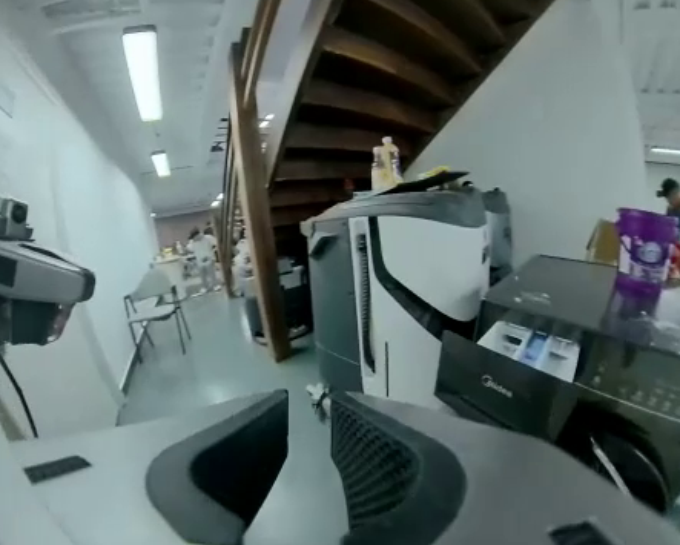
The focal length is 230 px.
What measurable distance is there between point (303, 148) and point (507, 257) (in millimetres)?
1417

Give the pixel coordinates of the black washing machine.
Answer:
(646,413)

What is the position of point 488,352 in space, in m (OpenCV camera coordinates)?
(0.206, 0.106, 0.284)

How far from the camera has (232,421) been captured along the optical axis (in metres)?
0.068

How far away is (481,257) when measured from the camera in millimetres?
718

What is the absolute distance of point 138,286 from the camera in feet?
5.708

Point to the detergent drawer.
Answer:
[531, 347]

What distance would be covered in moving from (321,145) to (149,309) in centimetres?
206.5

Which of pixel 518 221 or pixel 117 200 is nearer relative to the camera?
pixel 518 221

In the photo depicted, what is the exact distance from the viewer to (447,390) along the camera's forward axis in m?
0.348

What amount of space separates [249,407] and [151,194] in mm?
4532

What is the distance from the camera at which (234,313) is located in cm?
262.3

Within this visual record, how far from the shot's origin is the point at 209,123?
2373 millimetres

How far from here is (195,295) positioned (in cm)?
339.9

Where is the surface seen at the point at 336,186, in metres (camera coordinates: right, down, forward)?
(-0.017, -0.719, 1.888)

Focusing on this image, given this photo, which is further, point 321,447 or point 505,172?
point 505,172

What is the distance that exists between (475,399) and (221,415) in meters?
0.369

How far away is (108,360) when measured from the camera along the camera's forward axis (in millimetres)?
1077
